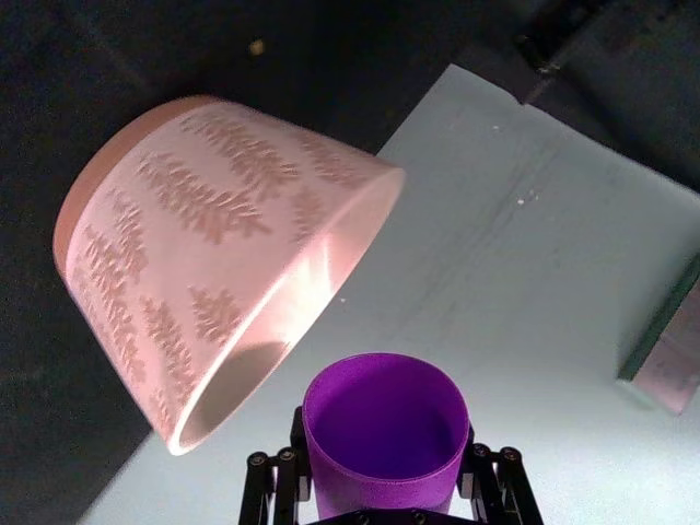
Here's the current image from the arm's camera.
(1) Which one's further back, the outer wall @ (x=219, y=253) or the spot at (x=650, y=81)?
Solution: spot at (x=650, y=81)
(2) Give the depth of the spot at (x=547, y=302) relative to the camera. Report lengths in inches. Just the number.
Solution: 28
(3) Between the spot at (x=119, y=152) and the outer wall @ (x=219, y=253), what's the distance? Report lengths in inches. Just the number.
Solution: 2
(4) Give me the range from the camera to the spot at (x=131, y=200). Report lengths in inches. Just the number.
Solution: 5
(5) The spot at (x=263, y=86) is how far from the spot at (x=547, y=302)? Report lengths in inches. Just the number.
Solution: 26
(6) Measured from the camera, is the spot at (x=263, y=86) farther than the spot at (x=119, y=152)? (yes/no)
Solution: yes
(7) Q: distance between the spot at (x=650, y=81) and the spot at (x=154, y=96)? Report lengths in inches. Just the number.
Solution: 30
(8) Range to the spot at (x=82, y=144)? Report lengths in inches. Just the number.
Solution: 5
